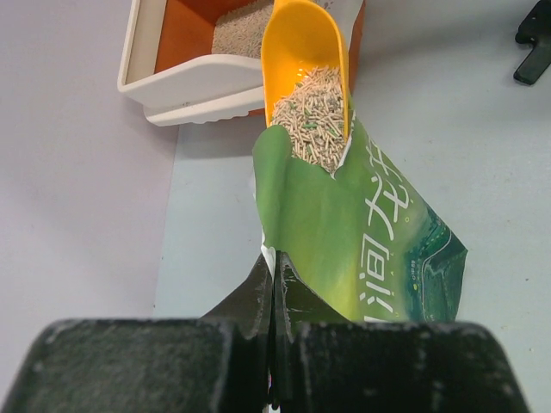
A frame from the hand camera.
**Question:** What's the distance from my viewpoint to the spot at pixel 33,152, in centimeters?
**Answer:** 48.7cm

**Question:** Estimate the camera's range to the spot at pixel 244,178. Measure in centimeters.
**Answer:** 55.4cm

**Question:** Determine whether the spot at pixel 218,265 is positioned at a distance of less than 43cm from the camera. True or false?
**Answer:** False

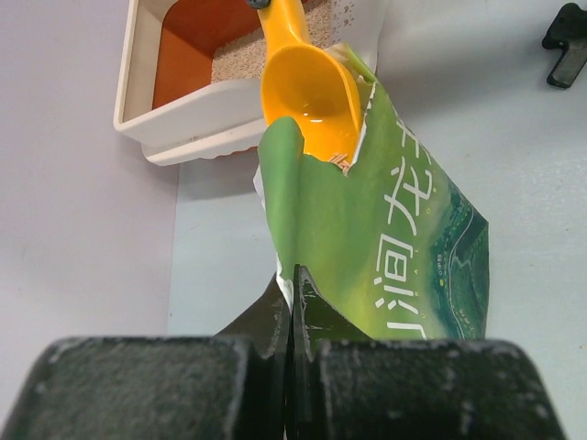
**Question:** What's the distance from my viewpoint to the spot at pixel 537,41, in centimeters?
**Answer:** 36.0cm

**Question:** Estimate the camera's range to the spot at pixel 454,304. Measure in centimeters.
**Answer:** 25.8cm

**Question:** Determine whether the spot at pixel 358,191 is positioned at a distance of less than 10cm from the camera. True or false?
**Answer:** False

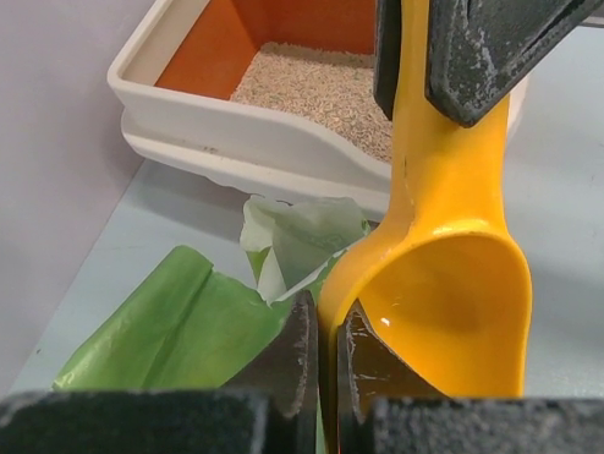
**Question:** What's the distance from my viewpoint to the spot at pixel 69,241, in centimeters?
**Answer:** 56.9cm

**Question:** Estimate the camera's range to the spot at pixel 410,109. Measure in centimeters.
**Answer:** 11.0cm

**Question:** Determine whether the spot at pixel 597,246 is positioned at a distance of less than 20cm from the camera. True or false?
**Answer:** False

